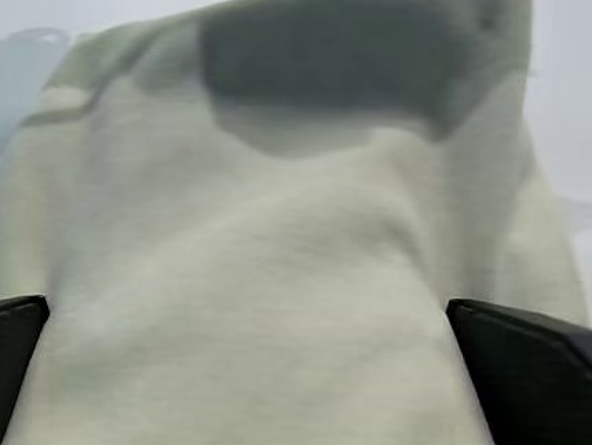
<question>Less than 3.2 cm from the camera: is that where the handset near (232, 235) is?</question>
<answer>Handset not visible</answer>
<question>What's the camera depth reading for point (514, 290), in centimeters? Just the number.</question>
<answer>10</answer>
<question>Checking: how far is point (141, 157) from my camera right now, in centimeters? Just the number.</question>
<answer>11</answer>
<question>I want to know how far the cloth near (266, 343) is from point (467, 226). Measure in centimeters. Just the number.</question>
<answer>6</answer>
